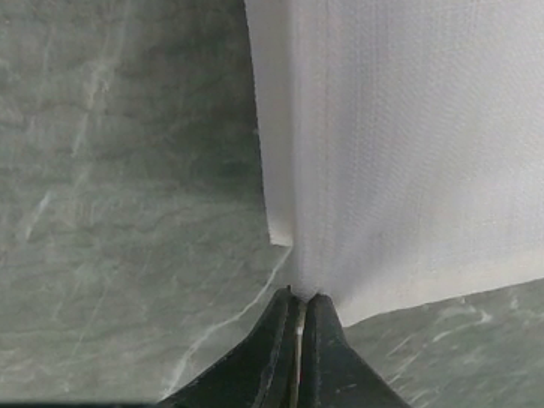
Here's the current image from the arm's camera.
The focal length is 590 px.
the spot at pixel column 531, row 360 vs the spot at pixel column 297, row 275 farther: the spot at pixel column 531, row 360
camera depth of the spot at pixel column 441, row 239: 16.8 centimetres
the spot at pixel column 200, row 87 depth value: 13.7 centimetres
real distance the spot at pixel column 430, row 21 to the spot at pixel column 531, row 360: 17.8 centimetres
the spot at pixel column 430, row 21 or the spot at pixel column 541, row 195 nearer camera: the spot at pixel column 430, row 21
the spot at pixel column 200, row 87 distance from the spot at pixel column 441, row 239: 8.1 centimetres
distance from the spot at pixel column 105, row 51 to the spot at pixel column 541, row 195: 12.3 centimetres
